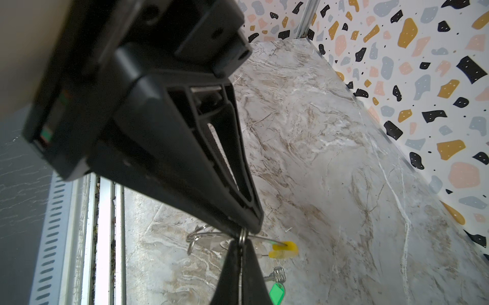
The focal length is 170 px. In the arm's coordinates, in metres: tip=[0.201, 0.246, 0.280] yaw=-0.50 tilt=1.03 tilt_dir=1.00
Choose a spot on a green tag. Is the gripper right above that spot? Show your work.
Green tag: pixel (277, 292)
Spot straight below the gripper: (221, 260)
Error right in the image: about 0.101 m
Error up in the image: about -0.046 m
Image right, in the arm's axes = (cos(yaw), sin(yaw)) = (cos(-0.50), sin(-0.50)) = (0.878, -0.479)
Image up, in the arm's axes = (-sin(yaw), cos(yaw)) = (0.479, 0.878)
Move = error right * image right + error up * image up = 0.101 * (0.878, -0.479) + (-0.046) * (0.479, 0.878) = (0.067, -0.089) m
Target = tip + move = (0.201, 0.246) + (0.067, -0.089) = (0.268, 0.157) m
Length of the move = sqrt(0.067^2 + (-0.089)^2) = 0.111 m
Lined up (within 0.02 m)? 0.111 >= 0.02, so no
